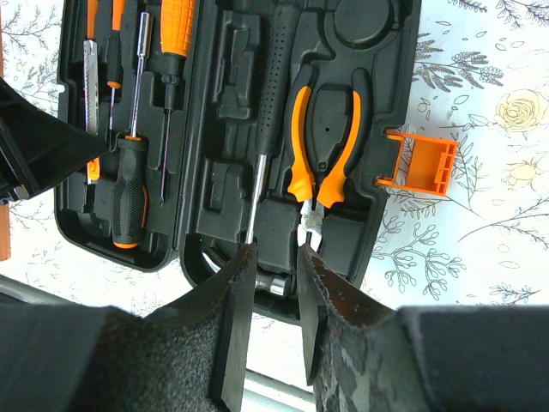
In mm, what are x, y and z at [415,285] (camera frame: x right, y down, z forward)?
(99, 54, 239)

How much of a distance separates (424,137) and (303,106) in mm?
82

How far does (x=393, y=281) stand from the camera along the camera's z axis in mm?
245

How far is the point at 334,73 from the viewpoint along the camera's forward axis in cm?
23.5

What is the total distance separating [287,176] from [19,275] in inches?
14.74

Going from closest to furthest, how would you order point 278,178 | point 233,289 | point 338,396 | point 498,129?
1. point 338,396
2. point 233,289
3. point 498,129
4. point 278,178

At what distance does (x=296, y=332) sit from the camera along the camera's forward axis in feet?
0.912

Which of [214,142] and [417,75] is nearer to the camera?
[417,75]

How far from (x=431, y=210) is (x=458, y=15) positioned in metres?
0.126

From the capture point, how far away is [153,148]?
28.1cm

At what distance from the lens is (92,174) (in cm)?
31.0

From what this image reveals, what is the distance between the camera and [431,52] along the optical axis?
8.62 inches

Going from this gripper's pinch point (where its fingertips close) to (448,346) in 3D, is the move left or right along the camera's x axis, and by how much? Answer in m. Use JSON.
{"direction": "right", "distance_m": 0.017}

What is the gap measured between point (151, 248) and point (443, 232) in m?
0.245

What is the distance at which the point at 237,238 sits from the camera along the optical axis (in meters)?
0.259

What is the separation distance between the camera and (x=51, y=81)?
352 millimetres

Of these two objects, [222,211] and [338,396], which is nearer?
[338,396]

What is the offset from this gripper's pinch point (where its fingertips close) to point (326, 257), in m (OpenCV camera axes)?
(0.035, 0.015, 0.085)

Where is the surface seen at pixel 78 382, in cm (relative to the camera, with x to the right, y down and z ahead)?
(-1.8, 1.5, 2.9)

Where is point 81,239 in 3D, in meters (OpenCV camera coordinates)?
(-0.187, 0.028, 0.317)

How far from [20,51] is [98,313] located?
461 millimetres

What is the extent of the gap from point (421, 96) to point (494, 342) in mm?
225

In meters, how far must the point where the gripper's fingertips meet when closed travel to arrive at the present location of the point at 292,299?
0.115

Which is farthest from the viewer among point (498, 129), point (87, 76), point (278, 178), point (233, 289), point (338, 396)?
point (87, 76)

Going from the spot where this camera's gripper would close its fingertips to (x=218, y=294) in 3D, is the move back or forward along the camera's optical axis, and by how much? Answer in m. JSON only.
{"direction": "back", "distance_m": 0.061}

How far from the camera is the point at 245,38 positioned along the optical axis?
0.805 feet

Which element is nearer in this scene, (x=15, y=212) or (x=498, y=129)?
(x=498, y=129)
